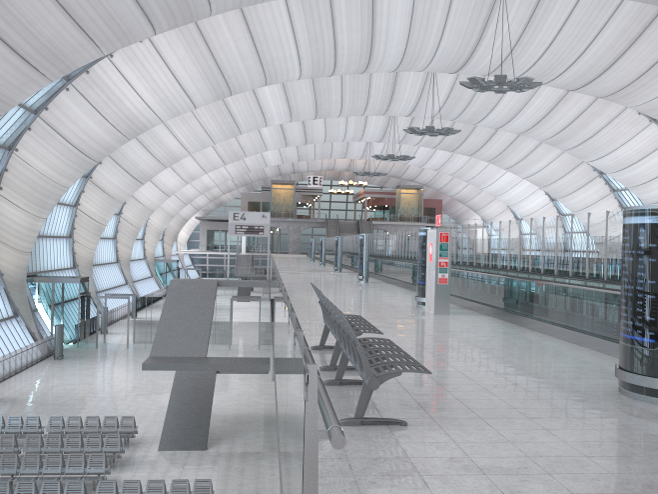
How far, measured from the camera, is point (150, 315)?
53.1m

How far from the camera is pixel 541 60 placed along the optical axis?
4881 centimetres

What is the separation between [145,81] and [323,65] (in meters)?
9.79

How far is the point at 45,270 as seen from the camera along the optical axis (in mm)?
57915

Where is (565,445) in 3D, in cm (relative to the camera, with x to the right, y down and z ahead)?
(173, 145, 636)

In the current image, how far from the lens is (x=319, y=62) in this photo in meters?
48.6

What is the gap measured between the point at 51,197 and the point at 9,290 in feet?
17.6

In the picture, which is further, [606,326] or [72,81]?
[72,81]

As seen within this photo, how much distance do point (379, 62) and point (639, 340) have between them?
1690 inches

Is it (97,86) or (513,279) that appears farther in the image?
(97,86)

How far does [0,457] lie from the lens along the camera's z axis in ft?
81.3

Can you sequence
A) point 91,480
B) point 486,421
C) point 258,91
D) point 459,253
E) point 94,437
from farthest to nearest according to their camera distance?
point 258,91 → point 459,253 → point 94,437 → point 91,480 → point 486,421

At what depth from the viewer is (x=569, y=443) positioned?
643 centimetres

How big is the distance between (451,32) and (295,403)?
4515 cm

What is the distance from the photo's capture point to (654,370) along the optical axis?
8.13m

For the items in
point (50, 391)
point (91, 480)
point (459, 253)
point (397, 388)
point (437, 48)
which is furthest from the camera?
point (437, 48)

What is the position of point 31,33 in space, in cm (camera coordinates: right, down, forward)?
(-933, -671, 2869)

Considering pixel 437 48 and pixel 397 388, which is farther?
pixel 437 48

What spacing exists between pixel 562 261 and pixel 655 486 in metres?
14.0

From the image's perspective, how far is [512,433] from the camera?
6763 millimetres

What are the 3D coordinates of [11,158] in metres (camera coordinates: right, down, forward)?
(-15.64, -4.37, 45.17)

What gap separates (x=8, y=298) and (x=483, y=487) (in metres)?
46.5

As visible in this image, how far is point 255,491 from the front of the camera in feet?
75.6
